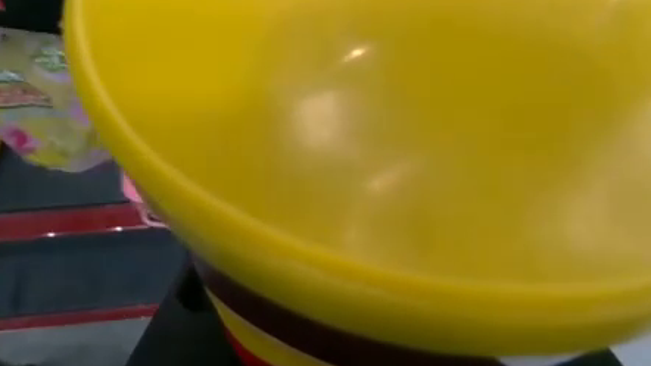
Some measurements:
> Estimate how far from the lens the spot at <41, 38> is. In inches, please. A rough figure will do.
Measured from the camera, the spot at <41, 38> is 20 in away.
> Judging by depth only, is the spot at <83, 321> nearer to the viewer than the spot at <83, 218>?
no
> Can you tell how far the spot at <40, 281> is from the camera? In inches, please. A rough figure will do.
The spot at <40, 281> lies at roughly 39 in from the camera.
